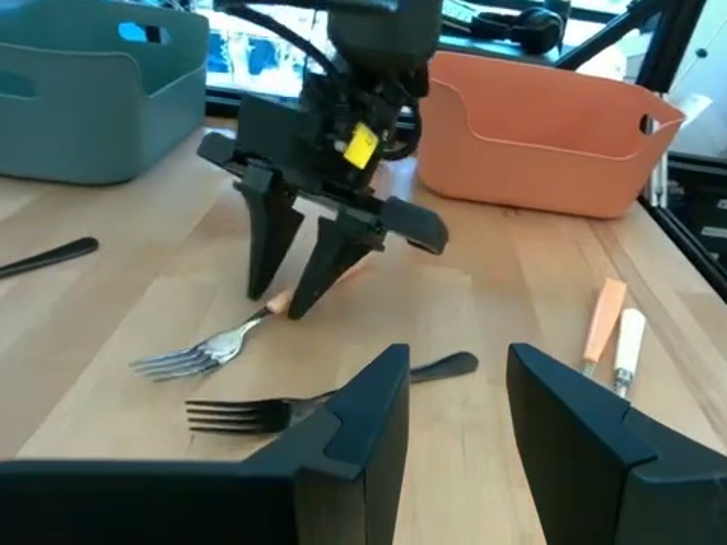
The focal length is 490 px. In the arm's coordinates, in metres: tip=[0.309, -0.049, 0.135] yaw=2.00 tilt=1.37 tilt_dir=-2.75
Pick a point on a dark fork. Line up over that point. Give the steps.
Dark fork: pixel (258, 417)
Where the gripper would land: below the picture
Error right in the picture: about -0.070 m
Error up in the picture: about 0.099 m
Picture right, in the arm's axes = (cos(yaw), sin(yaw)) = (cos(2.00), sin(2.00)) = (-0.416, 0.909)
Picture up, in the arm's axes = (-sin(yaw), cos(yaw)) = (-0.909, -0.416)
Move = error right * picture right + error up * picture up = -0.070 * (-0.416, 0.909) + 0.099 * (-0.909, -0.416) = (-0.061, -0.105) m
Goal = tip + move = (0.309, -0.049) + (-0.061, -0.105) = (0.248, -0.154) m
Distance to move = sqrt((-0.061)^2 + (-0.105)^2) = 0.121 m
Lined up already (within 0.02 m)? 0.121 >= 0.02, so no
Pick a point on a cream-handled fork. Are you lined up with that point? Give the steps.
Cream-handled fork: pixel (187, 362)
Where the gripper would land: below the picture
Error right in the picture: about -0.121 m
Error up in the picture: about 0.136 m
Picture right, in the arm's axes = (cos(yaw), sin(yaw)) = (cos(2.00), sin(2.00)) = (-0.416, 0.909)
Picture up, in the arm's axes = (-sin(yaw), cos(yaw)) = (-0.909, -0.416)
Move = error right * picture right + error up * picture up = -0.121 * (-0.416, 0.909) + 0.136 * (-0.909, -0.416) = (-0.073, -0.167) m
Goal = tip + move = (0.309, -0.049) + (-0.073, -0.167) = (0.236, -0.216) m
Distance to move = sqrt((-0.073)^2 + (-0.167)^2) = 0.182 m
Lined up (within 0.02 m)? 0.182 >= 0.02, so no
